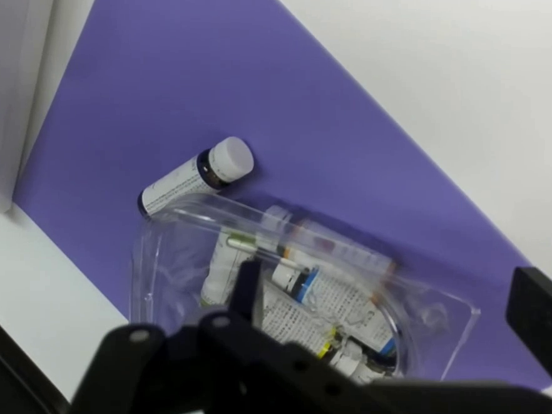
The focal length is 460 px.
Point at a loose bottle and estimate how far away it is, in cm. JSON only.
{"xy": [197, 175], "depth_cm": 25.0}
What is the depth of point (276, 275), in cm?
25.7
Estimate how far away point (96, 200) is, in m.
0.326
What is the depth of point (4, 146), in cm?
31.8
